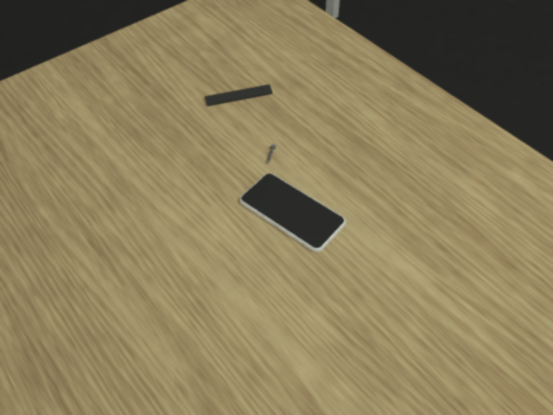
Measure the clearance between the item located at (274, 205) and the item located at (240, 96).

18 cm

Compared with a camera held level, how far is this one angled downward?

52 degrees

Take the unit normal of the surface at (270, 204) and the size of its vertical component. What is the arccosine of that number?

0 degrees

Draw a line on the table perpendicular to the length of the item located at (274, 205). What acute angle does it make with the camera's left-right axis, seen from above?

50 degrees

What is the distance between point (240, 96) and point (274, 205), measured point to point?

25 cm

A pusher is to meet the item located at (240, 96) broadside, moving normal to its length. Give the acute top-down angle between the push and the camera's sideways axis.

76 degrees

